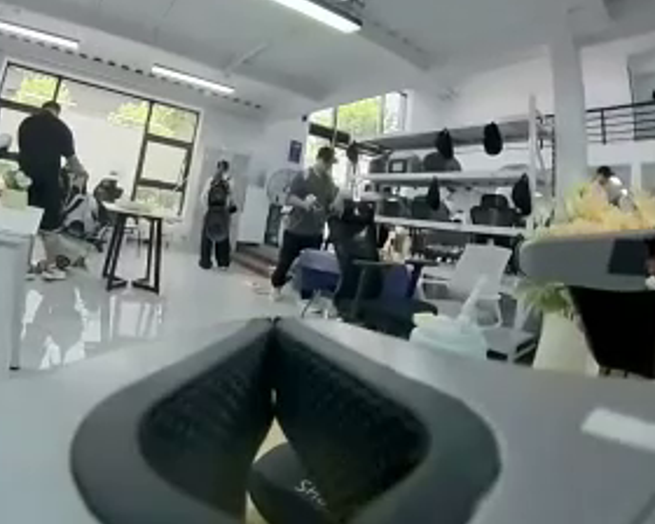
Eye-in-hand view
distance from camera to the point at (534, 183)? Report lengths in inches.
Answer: 97in
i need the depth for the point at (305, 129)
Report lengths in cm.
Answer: 509cm
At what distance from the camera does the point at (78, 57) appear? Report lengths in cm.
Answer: 370cm
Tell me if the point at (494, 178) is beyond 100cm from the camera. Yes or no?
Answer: yes
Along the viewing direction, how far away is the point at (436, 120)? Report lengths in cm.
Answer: 533cm
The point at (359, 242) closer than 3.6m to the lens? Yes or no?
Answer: yes
